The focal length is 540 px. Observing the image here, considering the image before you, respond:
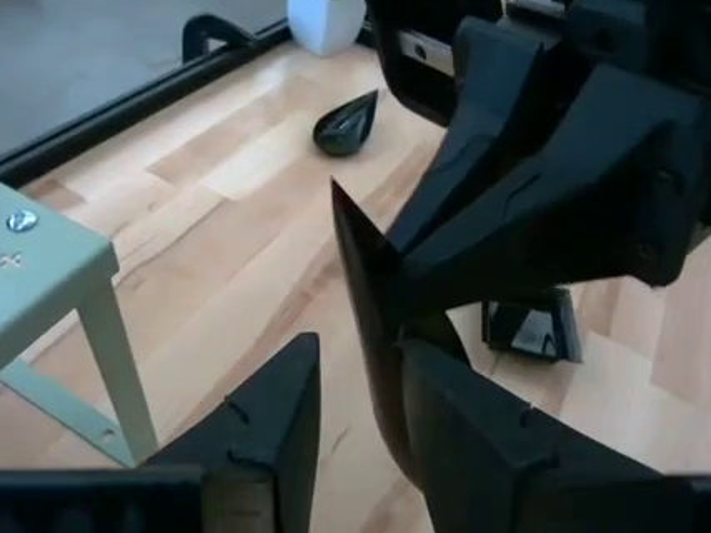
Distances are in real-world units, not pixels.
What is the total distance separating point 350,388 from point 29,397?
178 mm

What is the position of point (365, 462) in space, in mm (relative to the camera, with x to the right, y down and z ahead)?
(5, 104, 287)

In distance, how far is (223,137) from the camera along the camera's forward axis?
47.4cm

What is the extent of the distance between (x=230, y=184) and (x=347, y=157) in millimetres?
110

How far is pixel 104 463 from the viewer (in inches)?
10.27

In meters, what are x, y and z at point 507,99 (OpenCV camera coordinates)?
(0.038, -0.042, 0.140)

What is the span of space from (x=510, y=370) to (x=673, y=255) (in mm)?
220

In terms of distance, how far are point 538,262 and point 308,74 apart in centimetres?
49.3

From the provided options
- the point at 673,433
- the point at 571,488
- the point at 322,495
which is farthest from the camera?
the point at 673,433

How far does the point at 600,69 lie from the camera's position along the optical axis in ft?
0.403

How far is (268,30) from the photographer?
60.1 centimetres

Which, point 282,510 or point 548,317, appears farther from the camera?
point 548,317

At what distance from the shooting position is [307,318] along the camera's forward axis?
348 mm

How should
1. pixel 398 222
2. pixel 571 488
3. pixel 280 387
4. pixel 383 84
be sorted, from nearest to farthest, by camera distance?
pixel 571 488 → pixel 280 387 → pixel 398 222 → pixel 383 84

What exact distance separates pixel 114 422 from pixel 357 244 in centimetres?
22.0

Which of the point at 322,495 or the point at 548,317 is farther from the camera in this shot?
the point at 548,317

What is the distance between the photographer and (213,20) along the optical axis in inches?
22.03

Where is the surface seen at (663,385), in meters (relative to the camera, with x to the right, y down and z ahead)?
(0.194, 0.075, 0.357)

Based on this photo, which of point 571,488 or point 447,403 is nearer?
point 571,488

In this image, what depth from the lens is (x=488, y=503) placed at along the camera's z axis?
2.69 inches

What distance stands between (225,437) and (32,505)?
3.1 centimetres

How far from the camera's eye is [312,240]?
0.399 metres

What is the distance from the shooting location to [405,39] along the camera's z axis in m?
0.195
